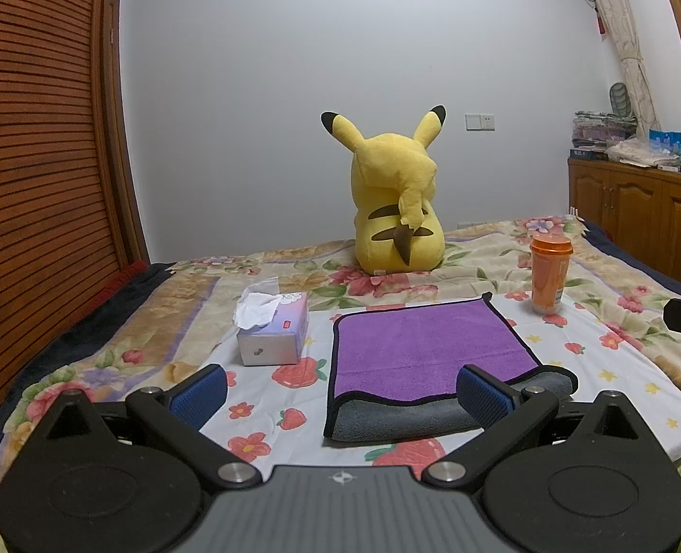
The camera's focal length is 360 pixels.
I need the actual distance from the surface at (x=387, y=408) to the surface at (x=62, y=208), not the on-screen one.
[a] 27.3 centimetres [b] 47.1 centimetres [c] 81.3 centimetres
c
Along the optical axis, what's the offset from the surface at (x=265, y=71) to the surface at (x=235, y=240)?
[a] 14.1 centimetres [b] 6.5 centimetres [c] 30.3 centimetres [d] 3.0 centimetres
c
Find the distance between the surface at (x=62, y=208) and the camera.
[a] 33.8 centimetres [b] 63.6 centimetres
b
